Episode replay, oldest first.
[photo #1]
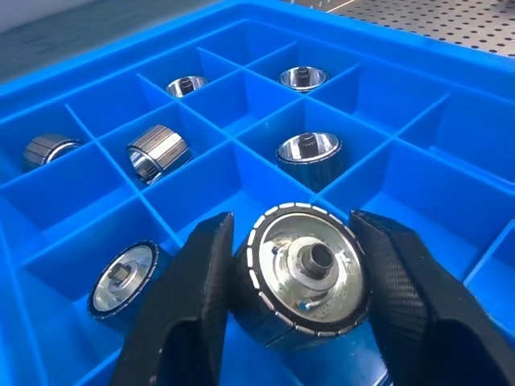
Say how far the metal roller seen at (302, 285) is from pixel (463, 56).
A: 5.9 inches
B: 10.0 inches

A

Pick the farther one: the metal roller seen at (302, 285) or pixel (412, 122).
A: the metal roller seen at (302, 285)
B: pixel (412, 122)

B

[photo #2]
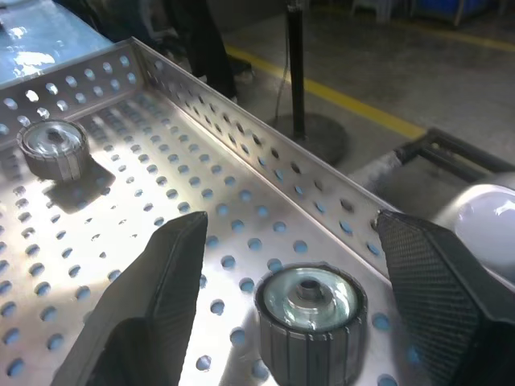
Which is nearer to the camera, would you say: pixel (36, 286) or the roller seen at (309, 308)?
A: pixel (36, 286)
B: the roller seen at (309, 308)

B

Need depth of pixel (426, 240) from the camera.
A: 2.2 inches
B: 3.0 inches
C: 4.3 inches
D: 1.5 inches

B

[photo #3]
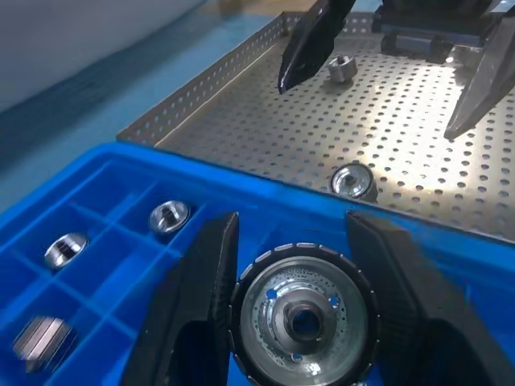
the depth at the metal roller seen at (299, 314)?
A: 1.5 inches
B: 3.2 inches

B

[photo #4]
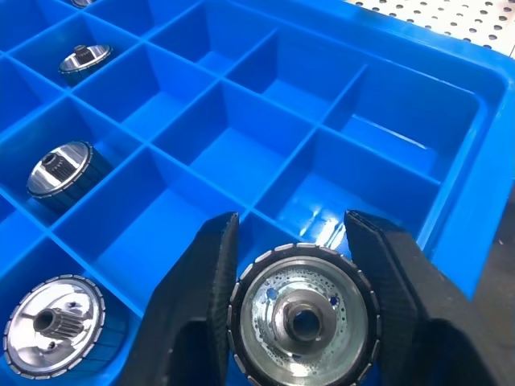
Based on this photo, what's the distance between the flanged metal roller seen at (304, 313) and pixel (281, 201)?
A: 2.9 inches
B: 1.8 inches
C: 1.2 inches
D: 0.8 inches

A

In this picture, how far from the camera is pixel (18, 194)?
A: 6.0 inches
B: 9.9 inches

A

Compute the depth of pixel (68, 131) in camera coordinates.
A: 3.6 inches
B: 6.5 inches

B

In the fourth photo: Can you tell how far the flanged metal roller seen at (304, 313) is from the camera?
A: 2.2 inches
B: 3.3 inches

B

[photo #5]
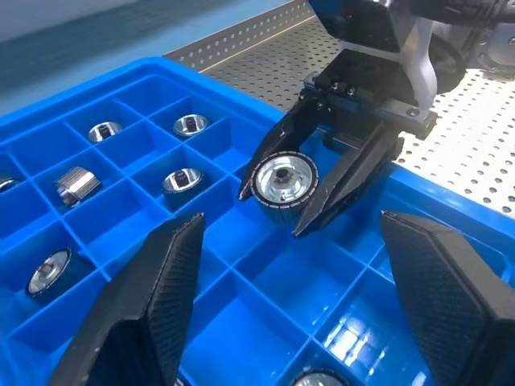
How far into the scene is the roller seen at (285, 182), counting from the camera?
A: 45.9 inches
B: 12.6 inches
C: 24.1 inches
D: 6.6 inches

D

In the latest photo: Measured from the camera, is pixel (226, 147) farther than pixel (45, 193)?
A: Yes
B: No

A

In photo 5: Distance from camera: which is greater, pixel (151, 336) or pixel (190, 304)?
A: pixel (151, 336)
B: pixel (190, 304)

B

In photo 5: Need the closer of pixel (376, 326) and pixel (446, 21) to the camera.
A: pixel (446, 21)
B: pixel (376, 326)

A

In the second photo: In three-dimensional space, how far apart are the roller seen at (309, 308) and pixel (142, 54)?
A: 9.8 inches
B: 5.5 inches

A

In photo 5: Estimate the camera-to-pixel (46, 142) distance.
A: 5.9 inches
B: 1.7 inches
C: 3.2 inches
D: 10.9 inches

D

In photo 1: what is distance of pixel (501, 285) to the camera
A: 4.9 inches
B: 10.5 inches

A

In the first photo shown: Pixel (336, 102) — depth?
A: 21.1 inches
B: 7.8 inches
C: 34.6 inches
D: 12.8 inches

B

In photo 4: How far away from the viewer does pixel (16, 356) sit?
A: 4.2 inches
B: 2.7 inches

A

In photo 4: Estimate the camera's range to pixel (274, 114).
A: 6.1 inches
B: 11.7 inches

A

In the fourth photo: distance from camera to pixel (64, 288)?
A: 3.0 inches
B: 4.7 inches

B

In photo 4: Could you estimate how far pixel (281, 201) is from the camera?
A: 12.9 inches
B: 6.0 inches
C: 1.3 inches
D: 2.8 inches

B

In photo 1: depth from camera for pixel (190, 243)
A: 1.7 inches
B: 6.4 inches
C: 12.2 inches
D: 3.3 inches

D

